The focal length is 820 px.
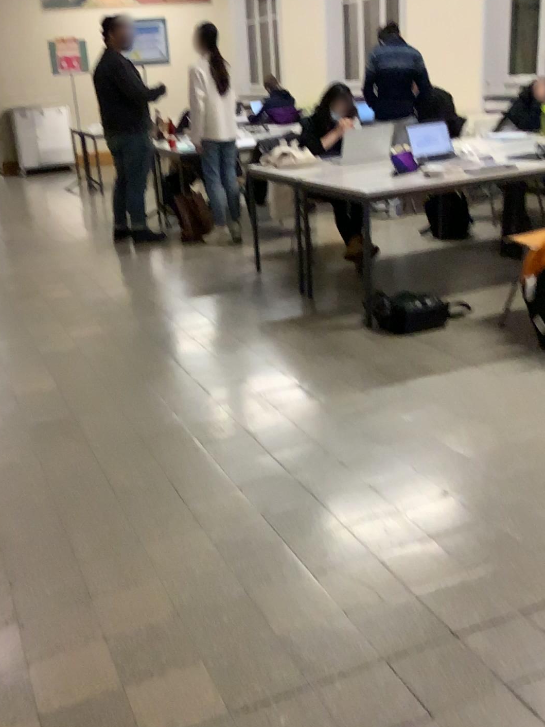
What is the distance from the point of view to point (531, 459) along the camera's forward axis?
2.90 meters

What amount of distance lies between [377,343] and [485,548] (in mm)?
1939

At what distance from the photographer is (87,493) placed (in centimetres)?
289

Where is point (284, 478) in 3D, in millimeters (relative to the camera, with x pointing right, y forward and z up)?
(42, 2888, -405)

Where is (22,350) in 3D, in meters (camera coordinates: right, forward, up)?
(-1.38, 4.52, 0.07)

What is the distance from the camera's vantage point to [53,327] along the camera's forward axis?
4.89 m

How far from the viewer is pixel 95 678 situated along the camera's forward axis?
1.97 metres

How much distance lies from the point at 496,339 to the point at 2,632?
286cm

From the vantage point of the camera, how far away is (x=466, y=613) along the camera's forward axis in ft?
6.96

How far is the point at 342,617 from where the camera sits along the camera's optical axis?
2.14 metres

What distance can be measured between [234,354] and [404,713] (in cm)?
258

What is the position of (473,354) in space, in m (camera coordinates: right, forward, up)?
(0.97, 3.97, 0.04)

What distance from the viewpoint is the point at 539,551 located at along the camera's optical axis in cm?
236

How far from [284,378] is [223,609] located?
176cm

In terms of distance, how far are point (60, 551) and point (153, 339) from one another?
2129mm

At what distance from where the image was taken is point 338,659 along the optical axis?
1982 millimetres

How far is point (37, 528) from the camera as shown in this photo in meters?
2.68

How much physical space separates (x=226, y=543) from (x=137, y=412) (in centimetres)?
120
